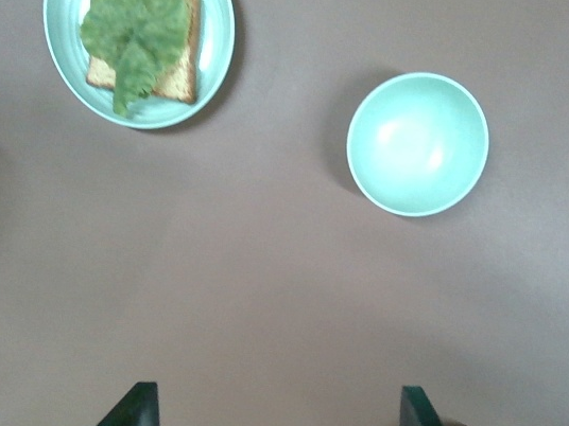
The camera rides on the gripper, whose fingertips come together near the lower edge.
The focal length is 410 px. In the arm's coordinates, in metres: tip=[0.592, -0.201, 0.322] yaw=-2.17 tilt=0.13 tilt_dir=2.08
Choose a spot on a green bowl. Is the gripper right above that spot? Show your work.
Green bowl: pixel (416, 144)
Spot straight below the gripper: (313, 248)
Offset right in the image ≈ 0.114 m
Offset up in the image ≈ 0.115 m
Image right, in the arm's axes = (cos(yaw), sin(yaw)) = (cos(-2.17), sin(-2.17)) = (-0.564, -0.826)
Image up, in the arm's axes = (-sin(yaw), cos(yaw)) = (0.826, -0.564)
Move = offset right × image right + offset up × image up = 0.114 × (-0.564, -0.826) + 0.115 × (0.826, -0.564) = (0.031, -0.159) m
New position = tip + move = (0.592, -0.201) + (0.031, -0.159) = (0.623, -0.360) m
Length of the move = √(0.031² + (-0.159)²) = 0.162 m
Lined up (within 0.02 m)? 0.162 ≥ 0.02, so no
